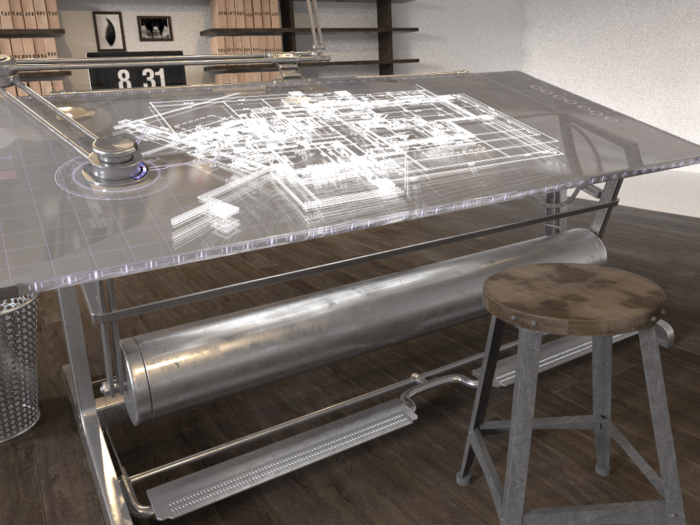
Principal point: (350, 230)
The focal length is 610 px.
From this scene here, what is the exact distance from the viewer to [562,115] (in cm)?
209

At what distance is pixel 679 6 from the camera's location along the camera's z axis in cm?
505

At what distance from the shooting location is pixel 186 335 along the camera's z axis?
140 centimetres

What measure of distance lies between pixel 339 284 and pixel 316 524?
5.13 ft

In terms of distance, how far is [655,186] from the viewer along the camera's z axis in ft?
15.4

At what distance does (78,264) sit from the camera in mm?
1022

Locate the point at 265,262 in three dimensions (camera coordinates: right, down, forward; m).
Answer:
(-0.44, 0.17, 3.19)

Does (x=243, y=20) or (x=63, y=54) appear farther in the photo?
(x=243, y=20)

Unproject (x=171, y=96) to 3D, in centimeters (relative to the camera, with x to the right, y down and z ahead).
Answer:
(-53, -40, 180)

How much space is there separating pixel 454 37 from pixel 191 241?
5.49 m

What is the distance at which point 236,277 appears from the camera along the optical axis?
2964 millimetres

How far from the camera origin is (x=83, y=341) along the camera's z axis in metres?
1.47

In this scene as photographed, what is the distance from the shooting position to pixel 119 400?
5.13 ft

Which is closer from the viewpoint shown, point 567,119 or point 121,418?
point 121,418

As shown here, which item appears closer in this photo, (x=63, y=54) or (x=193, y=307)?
(x=193, y=307)

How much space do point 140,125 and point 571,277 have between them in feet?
3.67

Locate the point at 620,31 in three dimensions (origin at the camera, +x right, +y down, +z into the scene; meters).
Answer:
(2.48, -1.83, 5.55)

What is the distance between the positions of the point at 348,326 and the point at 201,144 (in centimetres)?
59

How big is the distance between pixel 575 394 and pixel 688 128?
4.30 metres

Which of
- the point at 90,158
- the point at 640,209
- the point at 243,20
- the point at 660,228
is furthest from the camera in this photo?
the point at 243,20

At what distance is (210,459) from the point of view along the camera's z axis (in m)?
1.52

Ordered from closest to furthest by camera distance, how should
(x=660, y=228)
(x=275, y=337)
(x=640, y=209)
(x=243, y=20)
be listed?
(x=275, y=337)
(x=660, y=228)
(x=640, y=209)
(x=243, y=20)

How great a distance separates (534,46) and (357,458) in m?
5.85
